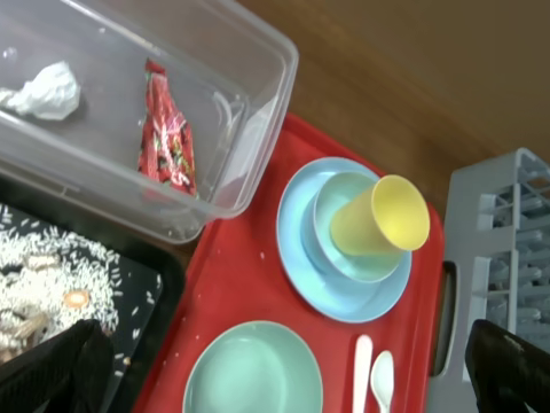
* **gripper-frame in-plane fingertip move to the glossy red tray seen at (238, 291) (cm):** left: 4.8 / down: 16.0
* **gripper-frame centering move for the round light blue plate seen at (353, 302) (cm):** right: 7.2 / down: 20.6
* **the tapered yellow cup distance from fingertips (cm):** 25.9
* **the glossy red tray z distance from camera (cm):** 36.0
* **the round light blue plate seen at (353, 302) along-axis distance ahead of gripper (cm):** 25.6
